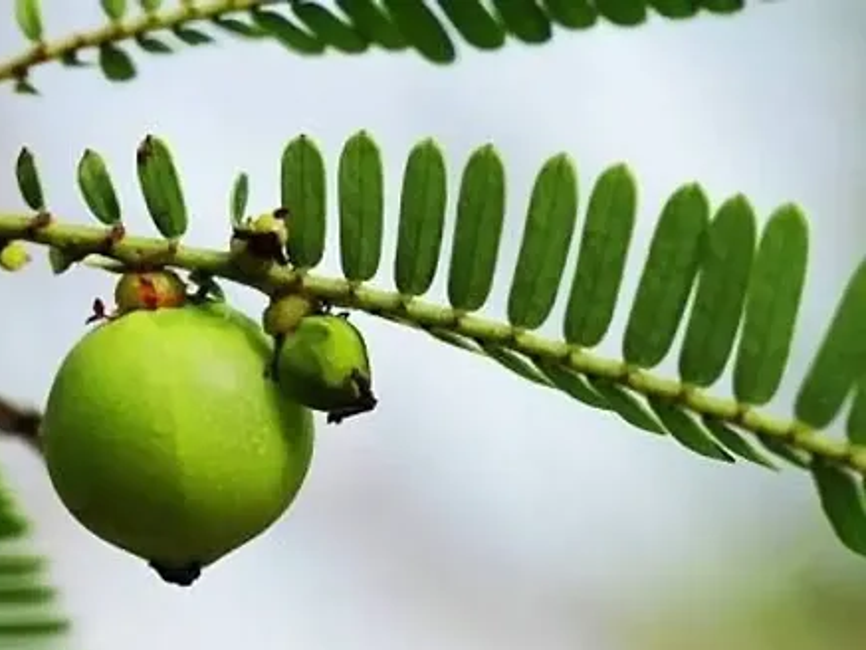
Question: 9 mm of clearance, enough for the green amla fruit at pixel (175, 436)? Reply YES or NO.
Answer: NO

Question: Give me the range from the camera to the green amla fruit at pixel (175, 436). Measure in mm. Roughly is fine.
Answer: 224 mm

